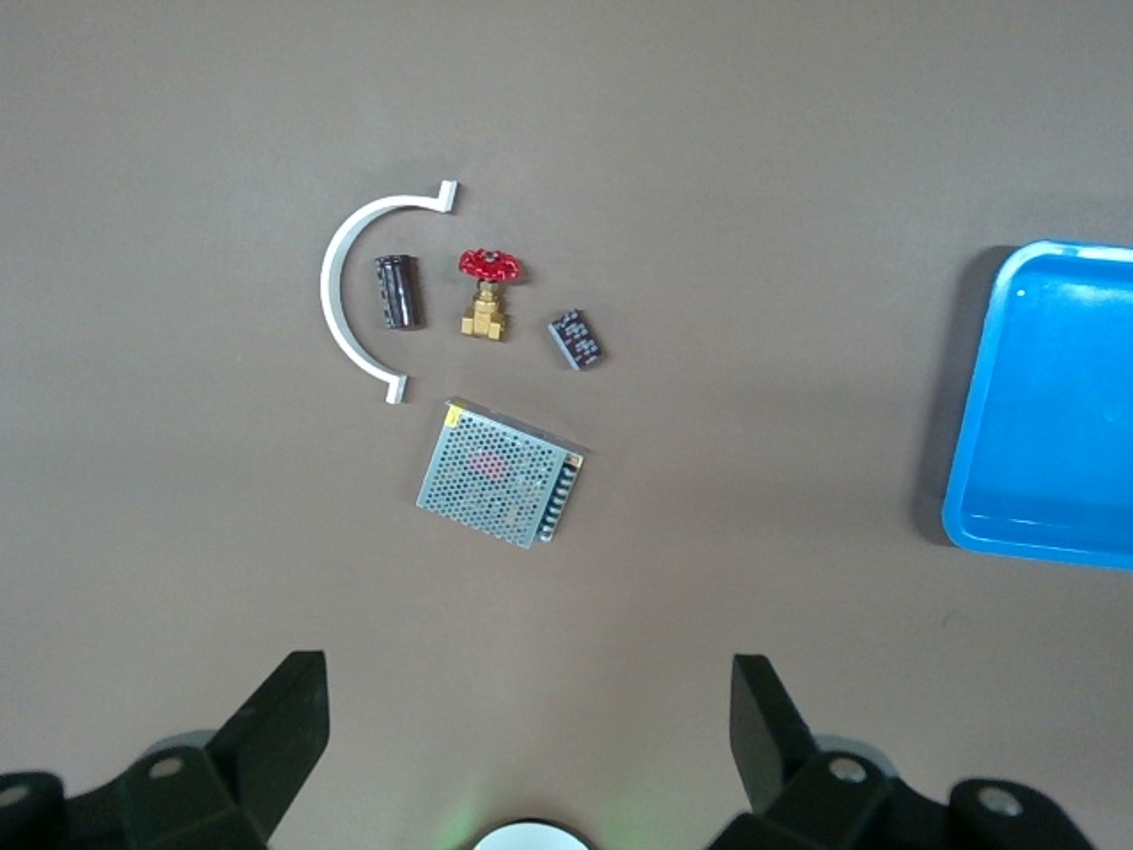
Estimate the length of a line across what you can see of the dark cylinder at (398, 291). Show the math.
Real span: about 6.3 cm
Edge pixels: (393, 255), (404, 328)
Span in the image = sqrt((404 - 393)^2 + (328 - 255)^2) = 74 px
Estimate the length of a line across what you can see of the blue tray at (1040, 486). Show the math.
Real span: about 26.5 cm
Edge pixels: (1038, 243), (1038, 558)
Span in the image = 558 - 243 = 315 px
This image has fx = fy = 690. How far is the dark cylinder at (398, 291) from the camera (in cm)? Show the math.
Depth = focal length * real span / span in the image = 690 * 6.3 / 74 = 58.7 cm
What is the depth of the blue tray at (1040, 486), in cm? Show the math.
Depth = focal length * real span / span in the image = 690 * 26.5 / 315 = 58.0 cm
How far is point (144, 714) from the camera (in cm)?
72.2
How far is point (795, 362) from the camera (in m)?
0.601
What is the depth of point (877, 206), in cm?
57.1
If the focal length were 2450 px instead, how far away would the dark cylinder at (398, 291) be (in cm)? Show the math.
Depth = focal length * real span / span in the image = 2450 * 6.3 / 74 = 208.6 cm
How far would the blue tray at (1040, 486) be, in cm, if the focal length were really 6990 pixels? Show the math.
Depth = focal length * real span / span in the image = 6990 * 26.5 / 315 = 588.0 cm
